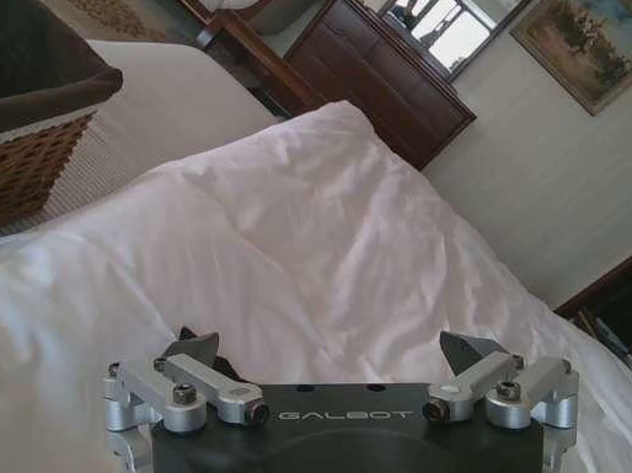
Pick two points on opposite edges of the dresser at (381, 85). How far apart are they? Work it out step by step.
Actual span ≈ 111.9 cm
Edges: (312, 22), (445, 144)
Span in pixels = √((445 - 312)² + (144 - 22)²) = 180 px
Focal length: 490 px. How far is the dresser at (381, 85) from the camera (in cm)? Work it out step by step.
Depth = focal length · actual span / span in pixels = 490 · 111.9 / 180 = 304.6 cm
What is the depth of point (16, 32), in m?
0.545
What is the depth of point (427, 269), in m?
0.958
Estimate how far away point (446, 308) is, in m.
0.893
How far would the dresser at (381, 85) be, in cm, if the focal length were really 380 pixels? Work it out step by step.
Depth = focal length · actual span / span in pixels = 380 · 111.9 / 180 = 236.2 cm
